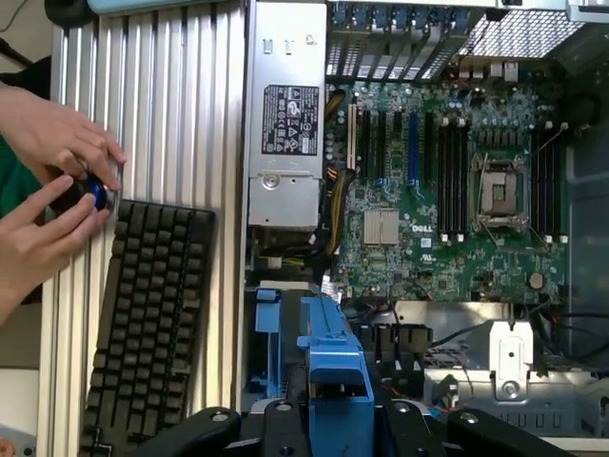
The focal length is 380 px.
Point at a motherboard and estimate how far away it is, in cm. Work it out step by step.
Location: (458, 199)
Edge pixels: (445, 83), (448, 300)
Size in pixels = √((448 − 445)² + (300 − 83)²) = 217 px
Actual size ≈ 28.5 cm
Distance = focal length × actual size / size in pixels = 380 × 28.5 / 217 = 49.9 cm
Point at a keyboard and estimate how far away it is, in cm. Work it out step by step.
Location: (157, 283)
Edge pixels: (100, 326), (194, 342)
Size in pixels = √((194 − 100)² + (342 − 326)²) = 95 px
Actual size ≈ 11.6 cm
Distance = focal length × actual size / size in pixels = 380 × 11.6 / 95 = 46.4 cm
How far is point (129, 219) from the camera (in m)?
0.470
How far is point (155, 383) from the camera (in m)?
0.453
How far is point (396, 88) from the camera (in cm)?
49.2
